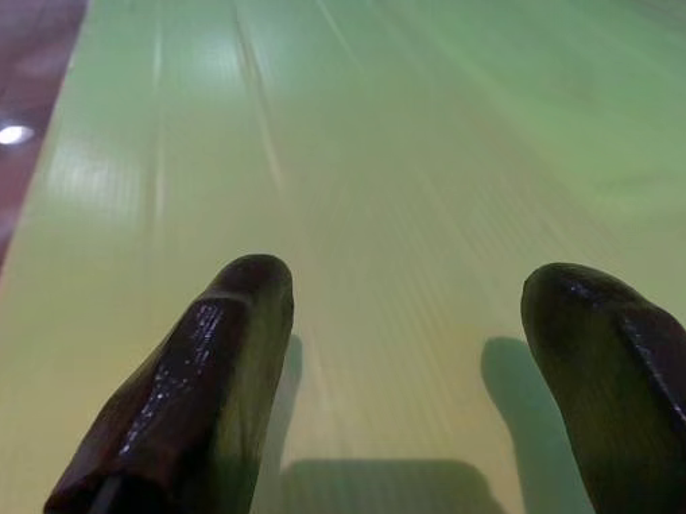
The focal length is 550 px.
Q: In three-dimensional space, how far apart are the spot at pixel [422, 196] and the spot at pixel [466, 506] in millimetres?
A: 104 mm
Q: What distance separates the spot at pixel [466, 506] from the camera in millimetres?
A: 110 mm
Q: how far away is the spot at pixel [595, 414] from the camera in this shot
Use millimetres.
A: 78 mm
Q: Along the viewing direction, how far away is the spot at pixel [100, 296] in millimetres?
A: 155 mm
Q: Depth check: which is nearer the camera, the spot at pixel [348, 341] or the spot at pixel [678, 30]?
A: the spot at pixel [348, 341]
